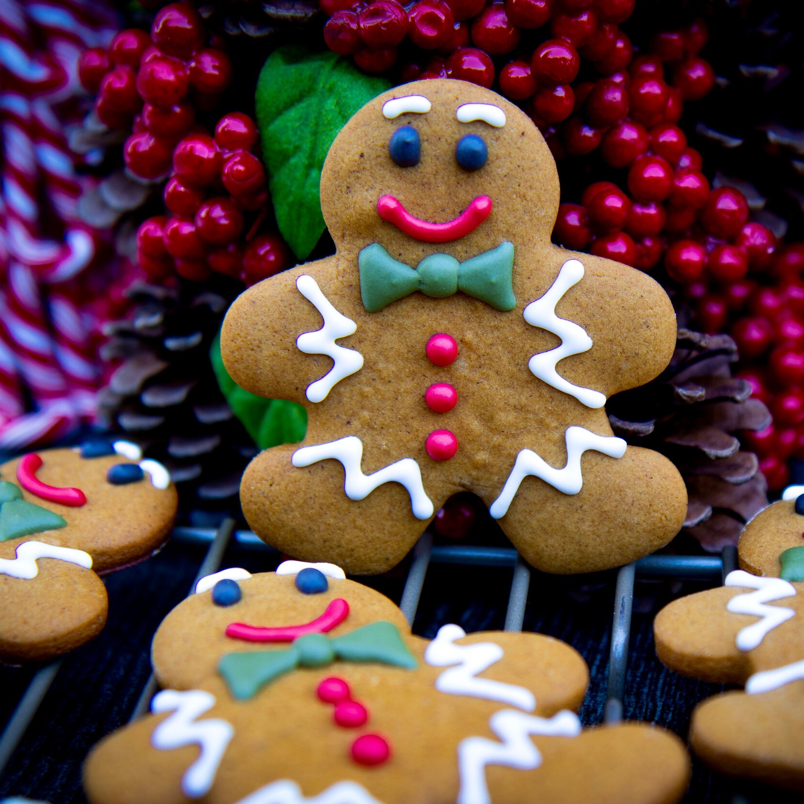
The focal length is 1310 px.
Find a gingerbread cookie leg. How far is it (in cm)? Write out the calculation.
Location: (592, 508)
Opposite edges: (496, 517), (684, 493)
Size in the image = sqrt((684 - 496)**2 + (517 - 493)**2) = 190 px
True size ~ 3.8 cm
Depth = focal length * true size / size in the image = 1310 * 3.8 / 190 = 26.2 cm
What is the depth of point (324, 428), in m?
0.267
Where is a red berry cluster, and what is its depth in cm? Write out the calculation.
Location: (212, 210)
Opposite edges: (198, 281), (233, 112)
Size in the image = sqrt((233 - 198)**2 + (281 - 112)**2) = 173 px
True size ~ 3.7 cm
Depth = focal length * true size / size in the image = 1310 * 3.7 / 173 = 28.0 cm
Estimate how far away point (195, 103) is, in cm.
28.3
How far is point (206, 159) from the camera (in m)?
0.276
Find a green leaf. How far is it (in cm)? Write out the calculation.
Location: (304, 131)
Opposite edges: (290, 247), (316, 54)
Size in the image = sqrt((316 - 290)**2 + (247 - 54)**2) = 195 px
True size ~ 4.1 cm
Depth = focal length * true size / size in the image = 1310 * 4.1 / 195 = 27.5 cm
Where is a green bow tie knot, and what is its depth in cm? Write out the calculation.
Location: (315, 656)
Opposite edges: (221, 673), (402, 641)
Size in the image = sqrt((402 - 221)**2 + (673 - 641)**2) = 184 px
True size ~ 3.3 cm
Depth = focal length * true size / size in the image = 1310 * 3.3 / 184 = 23.5 cm
